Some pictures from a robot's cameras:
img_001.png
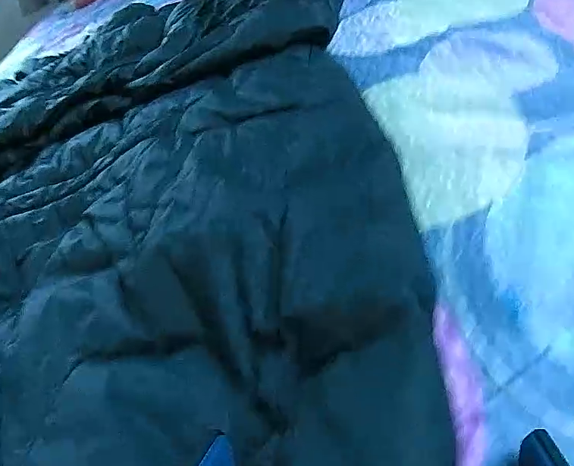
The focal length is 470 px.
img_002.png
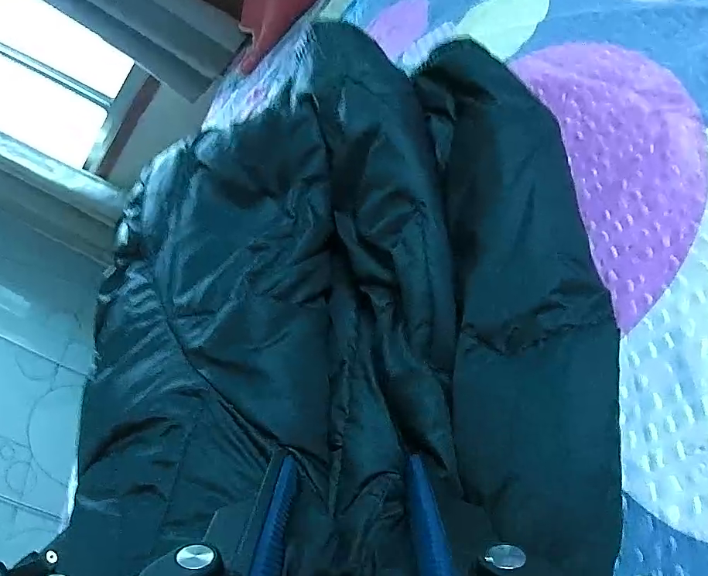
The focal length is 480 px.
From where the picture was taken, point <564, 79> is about 0.199 metres away.
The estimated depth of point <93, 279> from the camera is 2.334 metres.
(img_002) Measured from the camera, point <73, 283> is 2.241 metres away.
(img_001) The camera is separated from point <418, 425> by 0.108 metres.
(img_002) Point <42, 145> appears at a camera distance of 1.997 metres.
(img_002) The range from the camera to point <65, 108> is 1.884 metres.
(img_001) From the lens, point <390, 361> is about 0.124 metres away.
